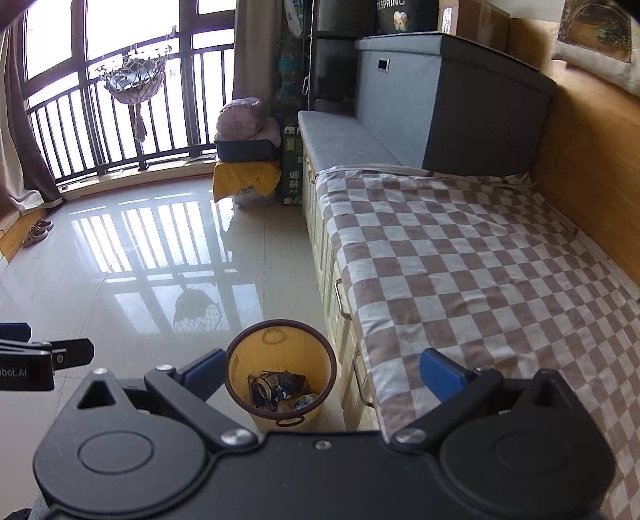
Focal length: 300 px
1. Any idea how far the spot at pixel (x=555, y=163) is from the spot at pixel (x=103, y=251), in cm? Roughly is fine. Just the number.
192
2. distance from camera to the spot at pixel (x=91, y=386), in cm? Roughly is fine. Just the number.
6
3. Camera distance of the spot at pixel (x=555, y=163), in cm? Roughly is fine. Just the number.
56
4. Which of the spot at pixel (x=235, y=203) or the spot at pixel (x=169, y=305) is the shorter distance from the camera?
spot at pixel (x=169, y=305)
5. Looking at this photo, is the spot at pixel (x=190, y=311) or the spot at pixel (x=293, y=62) farther from where the picture was taken?
spot at pixel (x=293, y=62)
6. I want to know how far the spot at pixel (x=103, y=251) is from the camera. I need it in cm. Roughly is fine. Just the number.
126
7. Please determine how far apart the spot at pixel (x=190, y=311) and the spot at pixel (x=293, y=62) are. I need it in cm. Roughly is fine. Just the number.
142
